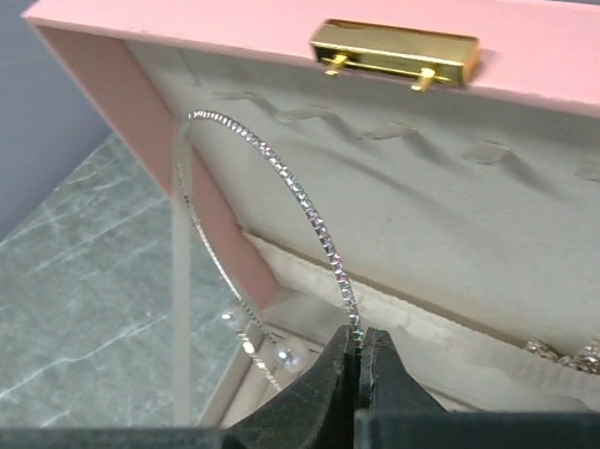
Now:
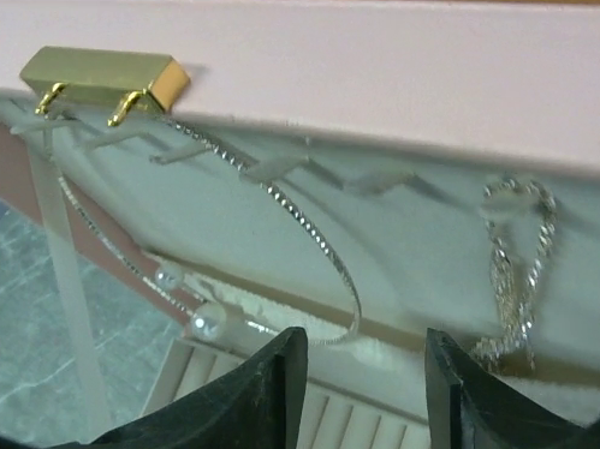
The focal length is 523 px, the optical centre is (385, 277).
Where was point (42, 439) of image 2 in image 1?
[79, 416]
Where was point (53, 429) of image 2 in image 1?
[91, 405]
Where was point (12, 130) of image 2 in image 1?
[170, 100]
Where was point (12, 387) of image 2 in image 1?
[50, 360]
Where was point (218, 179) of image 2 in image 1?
[385, 164]
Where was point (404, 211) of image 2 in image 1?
[582, 208]
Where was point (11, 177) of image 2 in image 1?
[155, 144]
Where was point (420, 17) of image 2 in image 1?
out of view
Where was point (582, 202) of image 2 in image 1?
out of view
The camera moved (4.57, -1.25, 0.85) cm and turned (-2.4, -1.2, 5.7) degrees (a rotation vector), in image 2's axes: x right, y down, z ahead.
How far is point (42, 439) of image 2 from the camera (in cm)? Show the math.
Match in image 1: (79, 416)
Lens distortion: small
Without the rotation = (79, 416) rotated by (2.4, 1.2, -5.7) degrees = (111, 420)
Parallax in x = 111 - 42 = 69 px
Pixels from centre = 111 - 385 = -274 px
Depth = (focal length * move right - pixels from centre * move ahead) / parallax = (523 * 4.57 - (-274) * 0.85) / 69 = (2390.11 - (-232.9)) / 69 = 2623.01 / 69 = 38.0 cm
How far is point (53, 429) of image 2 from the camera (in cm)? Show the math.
Match in image 1: (91, 405)
Lens distortion: small
Without the rotation = (91, 405) rotated by (2.4, 1.2, -5.7) degrees = (121, 408)
Parallax in x = 121 - 53 = 68 px
Pixels from centre = 121 - 385 = -264 px
Depth = (focal length * move right - pixels from centre * move ahead) / parallax = (523 * 4.57 - (-264) * 0.85) / 68 = (2390.11 - (-224.4)) / 68 = 2614.51 / 68 = 38.4 cm
